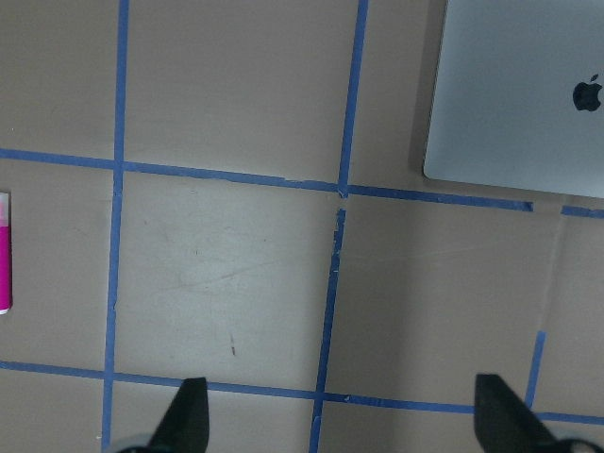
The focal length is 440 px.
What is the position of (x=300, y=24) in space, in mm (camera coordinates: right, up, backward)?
(-4, 208, -445)

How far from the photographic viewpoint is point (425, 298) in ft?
1.597

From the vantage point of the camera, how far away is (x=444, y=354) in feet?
1.627

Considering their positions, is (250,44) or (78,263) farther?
(78,263)

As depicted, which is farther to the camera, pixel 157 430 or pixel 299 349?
pixel 299 349

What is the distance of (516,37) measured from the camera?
437 millimetres

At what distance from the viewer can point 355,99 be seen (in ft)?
1.496

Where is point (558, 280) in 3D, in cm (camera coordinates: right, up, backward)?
(28.0, -5.8, -48.3)

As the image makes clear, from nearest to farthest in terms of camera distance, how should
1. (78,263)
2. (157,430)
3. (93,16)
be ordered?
(157,430), (93,16), (78,263)

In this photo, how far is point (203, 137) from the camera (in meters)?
0.462

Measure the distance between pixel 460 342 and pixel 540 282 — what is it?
0.110 metres

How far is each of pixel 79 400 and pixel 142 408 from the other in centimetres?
7.3

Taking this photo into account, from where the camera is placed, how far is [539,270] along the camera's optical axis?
48.1cm

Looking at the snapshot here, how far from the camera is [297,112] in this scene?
45.8cm

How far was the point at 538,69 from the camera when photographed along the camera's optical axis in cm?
44.2

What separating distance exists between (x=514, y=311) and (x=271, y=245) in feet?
0.922

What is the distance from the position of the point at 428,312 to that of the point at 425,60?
0.886 feet
